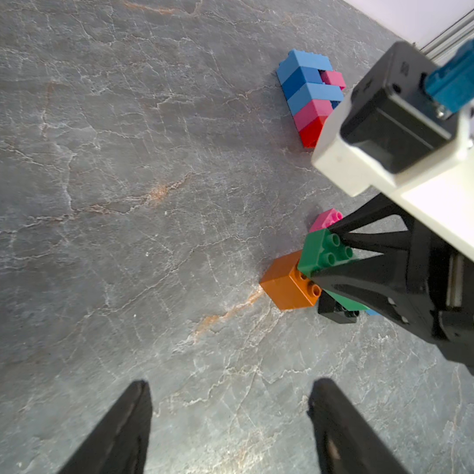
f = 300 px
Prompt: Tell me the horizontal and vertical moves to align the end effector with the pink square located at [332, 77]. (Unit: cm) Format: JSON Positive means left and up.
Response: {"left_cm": -12.9, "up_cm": 7.9}

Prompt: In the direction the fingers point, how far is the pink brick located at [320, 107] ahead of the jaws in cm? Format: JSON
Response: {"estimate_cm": 28.4}

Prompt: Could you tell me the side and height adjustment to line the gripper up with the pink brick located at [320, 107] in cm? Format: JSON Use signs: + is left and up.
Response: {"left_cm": -10.4, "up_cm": 5.3}

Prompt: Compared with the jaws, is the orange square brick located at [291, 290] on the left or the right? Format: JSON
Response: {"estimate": "right"}

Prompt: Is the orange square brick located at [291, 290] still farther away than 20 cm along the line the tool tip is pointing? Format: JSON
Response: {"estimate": false}

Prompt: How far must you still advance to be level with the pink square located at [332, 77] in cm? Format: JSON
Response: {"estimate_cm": 33.4}

